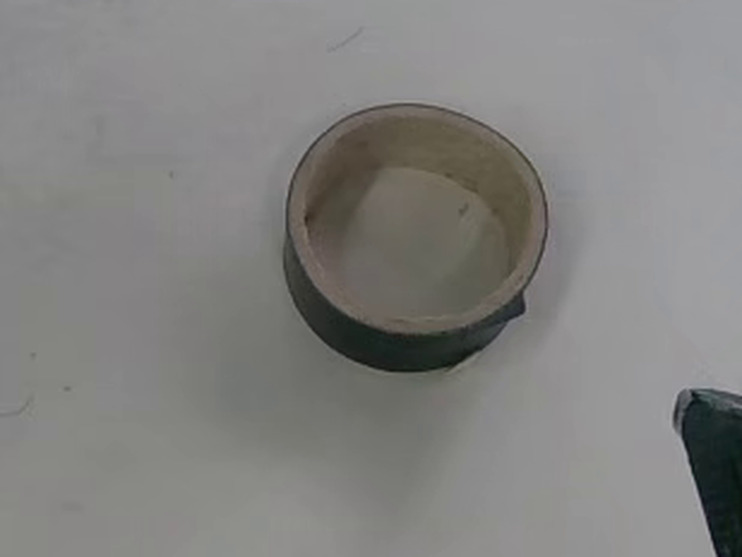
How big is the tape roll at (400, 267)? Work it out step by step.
Real span: about 5.2 cm
Edge pixels: (370, 363), (450, 111)
Span in the image = sqrt((450 - 370)^2 + (363 - 111)^2) = 264 px
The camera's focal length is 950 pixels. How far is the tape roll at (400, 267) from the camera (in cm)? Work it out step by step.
Depth = focal length * real span / span in the image = 950 * 5.2 / 264 = 18.7 cm
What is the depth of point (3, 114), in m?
0.202
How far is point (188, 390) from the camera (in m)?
0.177
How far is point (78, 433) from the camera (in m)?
0.173
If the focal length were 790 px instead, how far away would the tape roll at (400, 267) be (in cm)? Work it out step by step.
Depth = focal length * real span / span in the image = 790 * 5.2 / 264 = 15.6 cm
